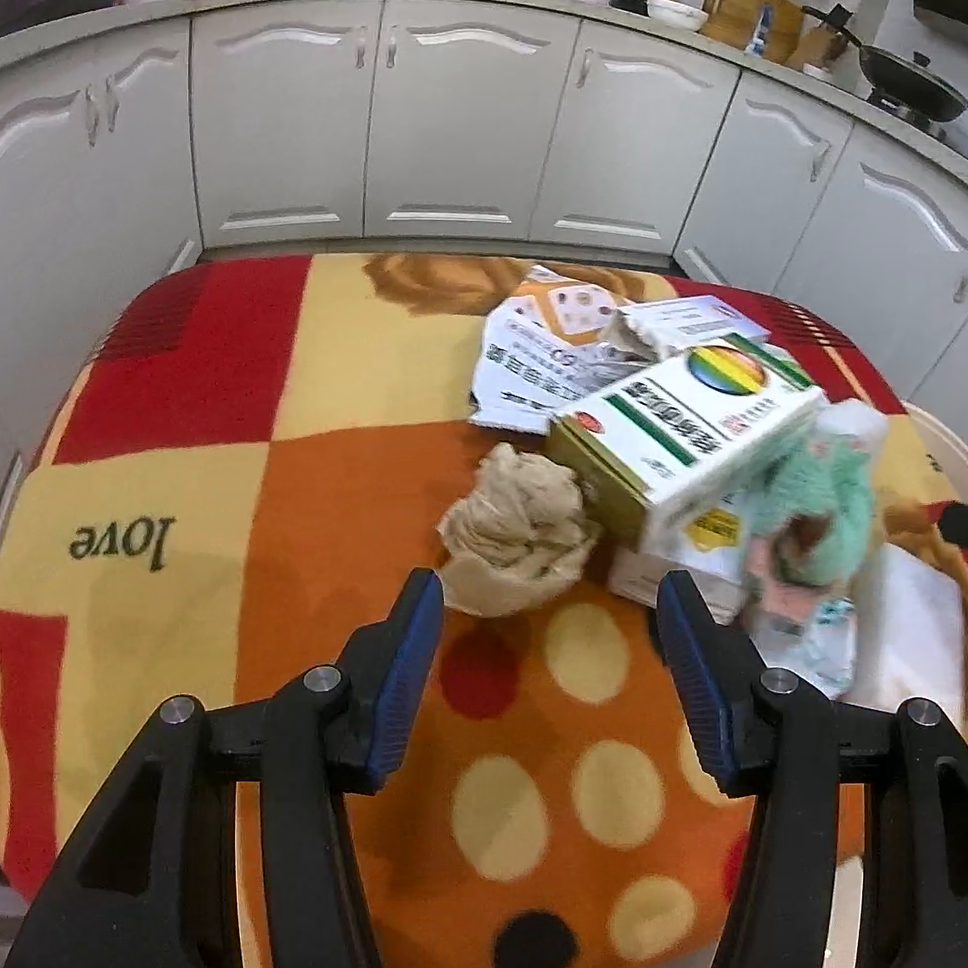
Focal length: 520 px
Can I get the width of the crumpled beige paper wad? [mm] 49
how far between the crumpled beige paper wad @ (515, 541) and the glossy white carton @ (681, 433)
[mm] 64
